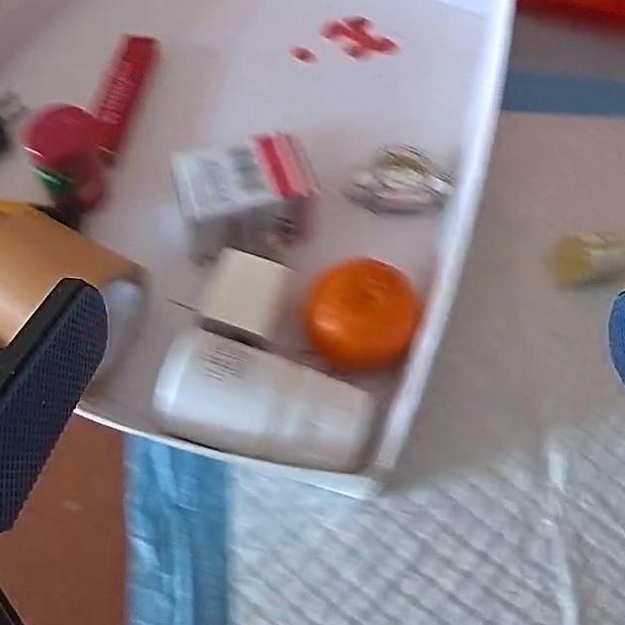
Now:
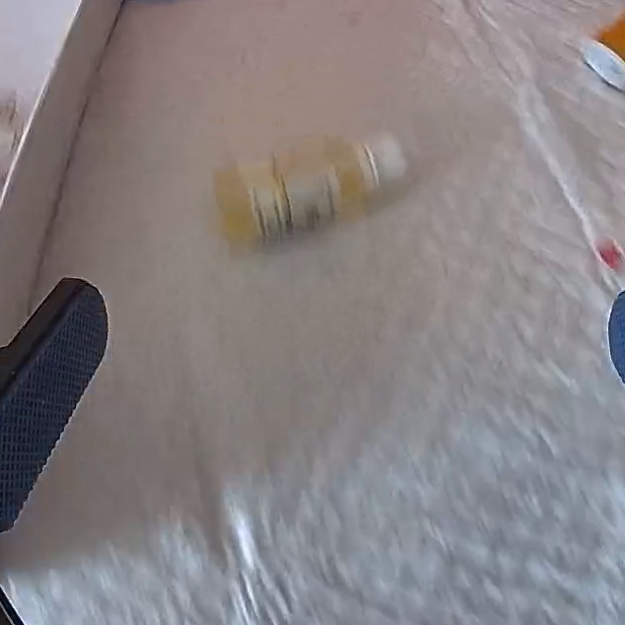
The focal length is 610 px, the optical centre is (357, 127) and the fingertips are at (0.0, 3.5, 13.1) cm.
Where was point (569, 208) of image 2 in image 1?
out of view
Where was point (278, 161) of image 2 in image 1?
[601, 235]
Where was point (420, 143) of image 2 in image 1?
out of view
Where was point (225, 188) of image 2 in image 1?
[570, 245]
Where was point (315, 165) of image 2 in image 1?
[622, 243]
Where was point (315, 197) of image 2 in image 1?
[623, 262]
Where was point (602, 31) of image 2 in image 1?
out of view
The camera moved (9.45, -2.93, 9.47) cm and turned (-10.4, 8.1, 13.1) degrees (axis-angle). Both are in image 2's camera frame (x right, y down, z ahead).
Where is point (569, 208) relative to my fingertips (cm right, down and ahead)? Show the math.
In image 1: out of view, so can't triangulate
Estimated depth ≈ 18.5 cm
Right of the camera ≈ 6.8 cm
Down from the camera ≈ 2.6 cm
Offset = (right, down, depth) - fingertips = (6.8, 2.6, 18.5) - (0.0, 3.5, 13.1) = (6.8, -0.9, 5.4) cm
Between the fingers? no
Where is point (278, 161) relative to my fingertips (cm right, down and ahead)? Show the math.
In image 1: (601, 235)
Lens distortion: too large to triangulate
Estimated depth ≈ 16.6 cm
Right of the camera = (x - centre x) * depth / focal length = (278 - 357) * 16.6 / 610 = -2.1 cm
Down from the camera = (y - centre y) * depth / focal length = (161 - 127) * 16.6 / 610 = 0.9 cm
Offset = (right, down, depth) - fingertips = (-2.1, 0.9, 16.6) - (0.0, 3.5, 13.1) = (-2.1, -2.6, 3.5) cm
Between the fingers? no
